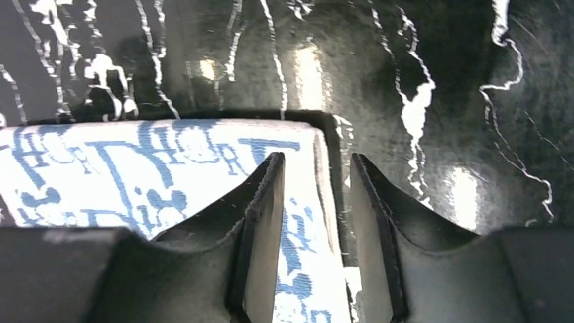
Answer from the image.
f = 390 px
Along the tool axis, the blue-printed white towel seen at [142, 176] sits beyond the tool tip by 4.4 cm.
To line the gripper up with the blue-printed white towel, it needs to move 11.0 cm to the left.
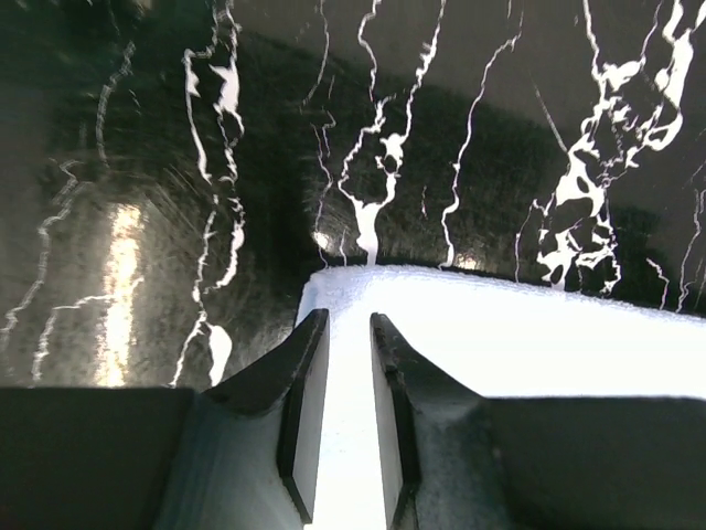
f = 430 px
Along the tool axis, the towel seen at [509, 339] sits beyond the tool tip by 2.3 cm.
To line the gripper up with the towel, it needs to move 7.3 cm to the right.
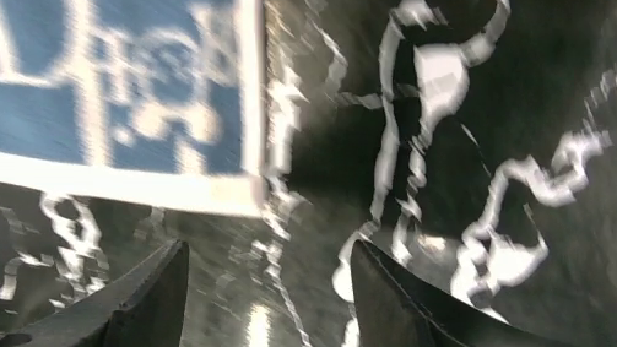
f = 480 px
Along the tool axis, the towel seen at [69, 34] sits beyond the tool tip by 7.2 cm.
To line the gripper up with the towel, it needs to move 7.2 cm to the left.
